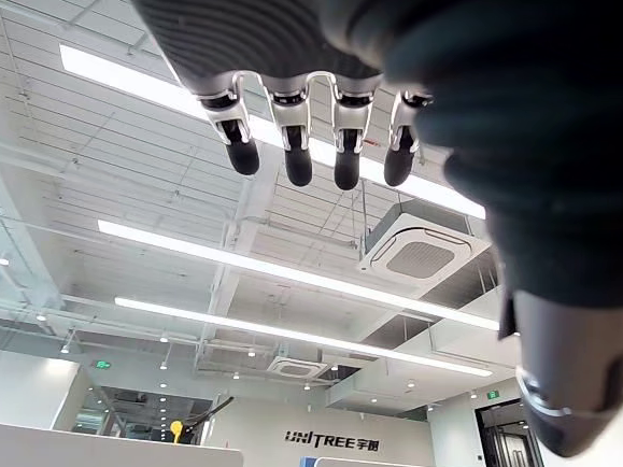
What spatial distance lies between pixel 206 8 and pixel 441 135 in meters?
0.044

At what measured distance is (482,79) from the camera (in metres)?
0.040

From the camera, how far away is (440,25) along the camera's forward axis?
0.134ft

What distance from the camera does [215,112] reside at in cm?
10.8

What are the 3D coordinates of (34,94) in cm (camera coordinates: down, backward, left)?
(-108.6, -274.8, 215.3)

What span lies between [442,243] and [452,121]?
2.335 meters

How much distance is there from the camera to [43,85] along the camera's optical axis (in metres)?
2.686

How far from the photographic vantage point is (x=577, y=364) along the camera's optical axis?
0.047 m

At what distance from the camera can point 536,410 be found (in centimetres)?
5.6

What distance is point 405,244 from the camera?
7.409 ft

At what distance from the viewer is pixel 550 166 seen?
0.040 m

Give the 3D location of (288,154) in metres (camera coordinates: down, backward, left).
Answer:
(-0.033, -0.141, 0.009)

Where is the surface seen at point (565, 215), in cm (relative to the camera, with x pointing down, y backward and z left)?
(-0.2, -4.0, -3.3)

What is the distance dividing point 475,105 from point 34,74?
3.513 meters

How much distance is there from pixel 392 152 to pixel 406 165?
0.144ft

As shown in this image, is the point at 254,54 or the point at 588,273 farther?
the point at 254,54

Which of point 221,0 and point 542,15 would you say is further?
point 221,0

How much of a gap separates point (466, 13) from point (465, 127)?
0.52 inches

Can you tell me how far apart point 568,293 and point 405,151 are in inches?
3.91

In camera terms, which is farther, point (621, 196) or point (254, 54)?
point (254, 54)

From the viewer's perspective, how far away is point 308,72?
2.69 inches
